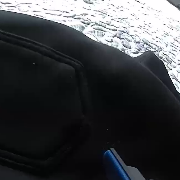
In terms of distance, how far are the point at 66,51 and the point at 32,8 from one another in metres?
0.176

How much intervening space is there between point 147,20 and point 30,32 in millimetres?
372

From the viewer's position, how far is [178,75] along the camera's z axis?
295 mm

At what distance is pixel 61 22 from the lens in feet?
0.805

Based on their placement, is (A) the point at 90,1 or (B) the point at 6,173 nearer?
(B) the point at 6,173

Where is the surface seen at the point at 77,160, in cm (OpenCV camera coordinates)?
(-0.7, 5.2, 11.5)

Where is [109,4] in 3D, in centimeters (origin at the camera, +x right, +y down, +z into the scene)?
(5.9, -20.8, 37.4)

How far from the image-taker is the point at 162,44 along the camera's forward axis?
345 millimetres

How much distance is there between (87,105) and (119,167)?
0.054 m

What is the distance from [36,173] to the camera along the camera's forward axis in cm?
10.0

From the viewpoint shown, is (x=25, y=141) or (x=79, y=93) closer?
(x=25, y=141)

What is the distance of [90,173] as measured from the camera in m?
0.117

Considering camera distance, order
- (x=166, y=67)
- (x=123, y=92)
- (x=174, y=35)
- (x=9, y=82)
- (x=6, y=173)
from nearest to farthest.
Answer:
(x=6, y=173), (x=9, y=82), (x=123, y=92), (x=166, y=67), (x=174, y=35)

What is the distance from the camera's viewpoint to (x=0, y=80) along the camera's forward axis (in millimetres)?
111

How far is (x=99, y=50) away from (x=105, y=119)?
5.8cm

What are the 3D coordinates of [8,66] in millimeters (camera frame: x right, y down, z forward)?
(-61, -19, 116)

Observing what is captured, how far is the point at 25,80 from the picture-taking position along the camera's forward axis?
117mm

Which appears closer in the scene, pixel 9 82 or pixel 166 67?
pixel 9 82

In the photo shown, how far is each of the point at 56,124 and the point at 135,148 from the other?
72 mm

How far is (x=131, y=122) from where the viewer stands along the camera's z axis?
13.6cm

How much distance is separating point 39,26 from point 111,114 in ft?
0.323

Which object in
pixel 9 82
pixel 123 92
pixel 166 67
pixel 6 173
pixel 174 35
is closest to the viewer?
pixel 6 173

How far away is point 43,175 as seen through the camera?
10.2cm
